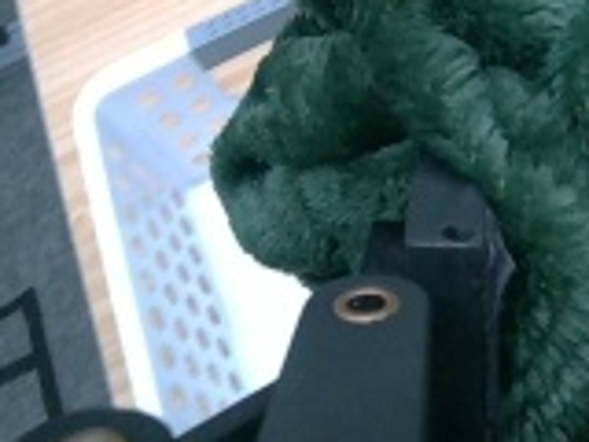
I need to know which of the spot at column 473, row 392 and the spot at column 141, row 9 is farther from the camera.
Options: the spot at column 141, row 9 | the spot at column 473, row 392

the spot at column 141, row 9

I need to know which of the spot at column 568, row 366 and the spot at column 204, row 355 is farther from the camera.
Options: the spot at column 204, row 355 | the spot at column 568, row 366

the spot at column 204, row 355

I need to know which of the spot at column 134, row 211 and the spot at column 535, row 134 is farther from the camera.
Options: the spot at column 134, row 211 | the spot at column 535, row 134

the spot at column 134, row 211

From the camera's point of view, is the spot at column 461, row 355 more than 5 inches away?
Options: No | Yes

No

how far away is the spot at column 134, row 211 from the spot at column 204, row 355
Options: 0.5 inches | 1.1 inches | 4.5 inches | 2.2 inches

2.2 inches

